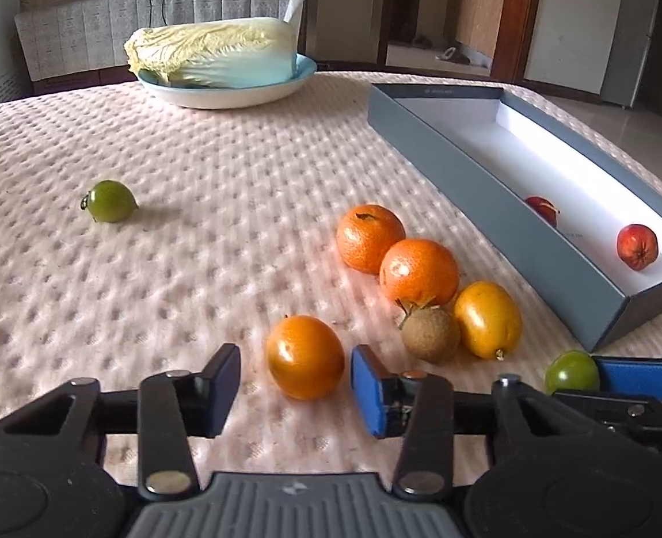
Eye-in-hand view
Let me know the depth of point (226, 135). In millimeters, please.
360
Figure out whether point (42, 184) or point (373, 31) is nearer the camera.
point (42, 184)
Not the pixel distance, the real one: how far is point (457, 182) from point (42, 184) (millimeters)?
313
